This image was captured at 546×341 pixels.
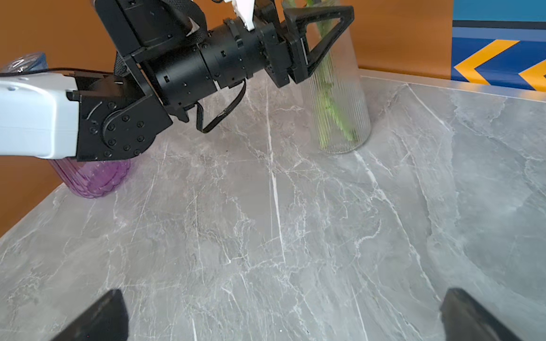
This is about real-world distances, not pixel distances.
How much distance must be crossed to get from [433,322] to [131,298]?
0.340 m

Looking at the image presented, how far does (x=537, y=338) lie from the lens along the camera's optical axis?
0.866 feet

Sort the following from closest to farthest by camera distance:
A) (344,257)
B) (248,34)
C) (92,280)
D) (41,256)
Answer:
(248,34) → (344,257) → (92,280) → (41,256)

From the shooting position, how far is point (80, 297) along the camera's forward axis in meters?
0.452

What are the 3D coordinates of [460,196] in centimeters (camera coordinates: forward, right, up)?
(35.1, 20.6, -2.5)

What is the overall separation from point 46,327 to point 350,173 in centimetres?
42.5

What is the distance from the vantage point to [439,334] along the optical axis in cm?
28.8

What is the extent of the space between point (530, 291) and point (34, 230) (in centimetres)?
69.3

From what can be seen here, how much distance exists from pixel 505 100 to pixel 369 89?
0.187m

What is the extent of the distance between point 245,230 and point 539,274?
302 mm

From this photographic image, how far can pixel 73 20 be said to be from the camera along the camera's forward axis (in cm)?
62.3

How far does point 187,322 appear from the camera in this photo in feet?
1.237

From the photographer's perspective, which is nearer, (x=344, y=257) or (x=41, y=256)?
(x=344, y=257)

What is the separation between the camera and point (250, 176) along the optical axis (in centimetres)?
47.9

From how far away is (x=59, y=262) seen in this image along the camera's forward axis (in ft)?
1.666

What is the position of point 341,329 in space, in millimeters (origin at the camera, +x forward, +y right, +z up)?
(318, 65, -136)

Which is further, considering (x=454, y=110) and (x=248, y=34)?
(x=454, y=110)

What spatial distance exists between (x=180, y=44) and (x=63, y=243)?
0.402m

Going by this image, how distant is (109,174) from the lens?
1.849 ft

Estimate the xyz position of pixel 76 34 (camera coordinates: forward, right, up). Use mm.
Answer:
(634, -401, 263)

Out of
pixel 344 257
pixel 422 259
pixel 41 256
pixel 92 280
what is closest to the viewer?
pixel 422 259

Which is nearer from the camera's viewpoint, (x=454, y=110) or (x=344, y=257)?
(x=344, y=257)

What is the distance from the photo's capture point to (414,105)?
454mm
